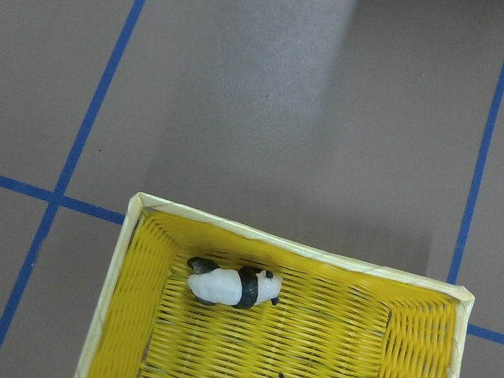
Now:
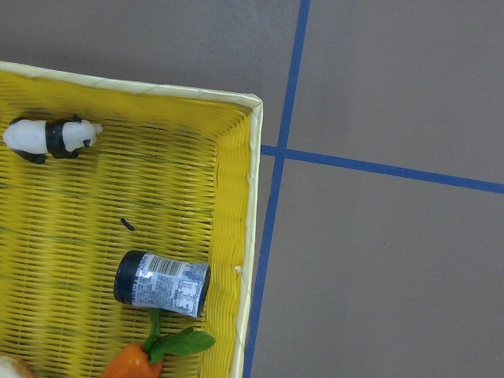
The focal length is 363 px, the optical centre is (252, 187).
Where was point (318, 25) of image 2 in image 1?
[487, 198]
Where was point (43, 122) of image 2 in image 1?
[237, 274]
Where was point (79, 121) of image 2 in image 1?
[270, 277]
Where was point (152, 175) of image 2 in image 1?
[316, 330]
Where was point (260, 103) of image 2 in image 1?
[471, 298]
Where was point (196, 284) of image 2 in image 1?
out of view
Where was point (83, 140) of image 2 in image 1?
[271, 298]
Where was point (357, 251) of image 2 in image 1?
out of view
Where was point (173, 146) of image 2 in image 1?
[342, 303]
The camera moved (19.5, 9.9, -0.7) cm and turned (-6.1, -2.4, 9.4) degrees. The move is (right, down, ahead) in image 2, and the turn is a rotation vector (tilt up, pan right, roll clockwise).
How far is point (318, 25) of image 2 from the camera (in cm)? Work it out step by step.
Match in image 1: (487, 198)
Lens distortion: small
Corrected for the turn = (487, 198) rotated by (6.1, 2.4, -9.4) degrees = (507, 118)
Disparity in x = 507 - 318 = 189 px
Pixels from centre = 507 - 252 = 255 px
Depth = (focal length * move right - pixels from centre * move ahead) / disparity = (363 * 19.5 - 255 * (-0.7)) / 189 = (7078.5 - (-178.5)) / 189 = 7257 / 189 = 38.4 cm
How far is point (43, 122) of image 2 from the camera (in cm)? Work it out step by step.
Match in image 1: (237, 274)
Lens distortion: small
Corrected for the turn = (237, 274) rotated by (6.1, 2.4, -9.4) degrees = (263, 234)
Disparity in x = 263 - 43 = 220 px
Pixels from centre = 263 - 252 = 11 px
Depth = (focal length * move right - pixels from centre * move ahead) / disparity = (363 * 19.5 - 11 * (-0.7)) / 220 = (7078.5 - (-7.7)) / 220 = 7086.2 / 220 = 32.2 cm
